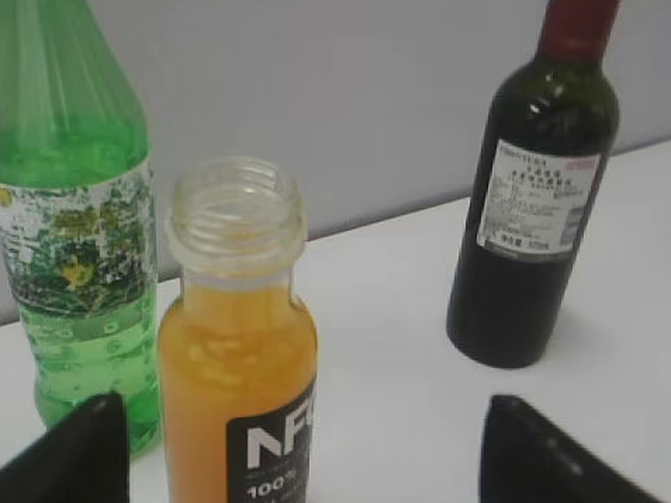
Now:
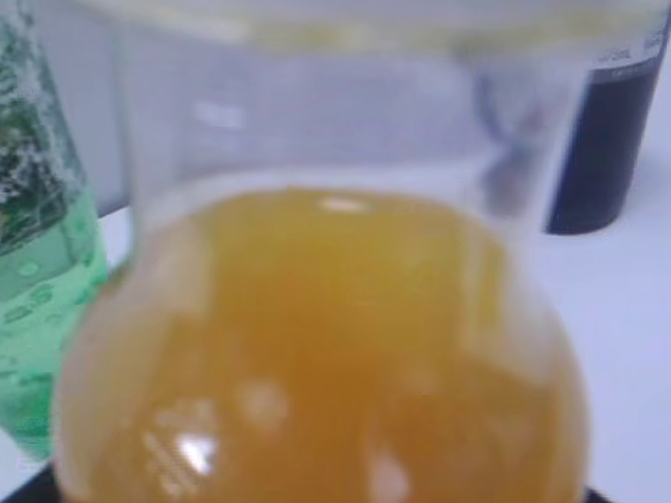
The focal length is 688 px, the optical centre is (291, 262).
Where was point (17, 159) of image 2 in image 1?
[125, 257]
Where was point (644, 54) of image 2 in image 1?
[559, 248]
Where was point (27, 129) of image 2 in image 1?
[135, 240]
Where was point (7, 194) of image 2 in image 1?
[113, 278]
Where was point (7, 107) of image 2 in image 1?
[128, 226]
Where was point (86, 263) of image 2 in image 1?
[144, 328]
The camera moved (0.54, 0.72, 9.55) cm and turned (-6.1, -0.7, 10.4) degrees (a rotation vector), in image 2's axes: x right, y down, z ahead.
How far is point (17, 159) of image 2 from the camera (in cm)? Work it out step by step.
Same point in image 1: (125, 257)
Lens distortion: small
Corrected for the turn = (125, 257) rotated by (6.1, 0.7, -10.4) degrees = (128, 213)
Disparity in x = 128 - 17 = 111 px
Pixels from centre = 128 - 291 = -163 px
Depth = (focal length * move right - pixels from centre * move ahead) / disparity = (688 * 0.54 - (-163) * 9.55) / 111 = (371.52 - (-1556.65)) / 111 = 1928.17 / 111 = 17.4 cm
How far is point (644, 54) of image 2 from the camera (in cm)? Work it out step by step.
Same point in image 1: (559, 248)
Lens distortion: small
Corrected for the turn = (559, 248) rotated by (6.1, 0.7, -10.4) degrees = (558, 124)
Disparity in x = 558 - 644 = -86 px
Pixels from centre = 558 - 291 = 267 px
Depth = (focal length * move right - pixels from centre * move ahead) / disparity = (688 * 0.54 - 267 * 9.55) / (-86) = (371.52 - 2549.85) / (-86) = -2178.33 / (-86) = 25.3 cm
